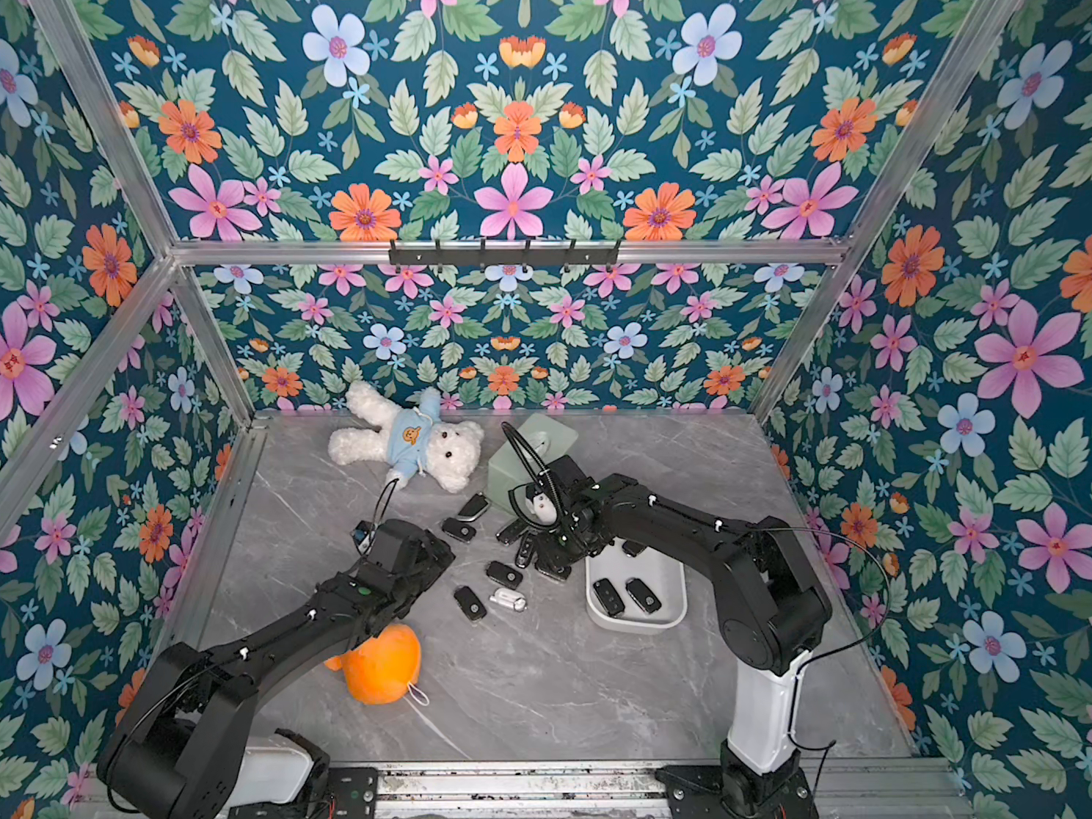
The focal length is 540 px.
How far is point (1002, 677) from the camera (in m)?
0.70
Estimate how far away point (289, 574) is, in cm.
97.8
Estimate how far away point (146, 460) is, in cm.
93.0
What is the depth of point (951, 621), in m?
0.78
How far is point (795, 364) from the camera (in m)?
1.12
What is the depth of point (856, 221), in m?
0.92
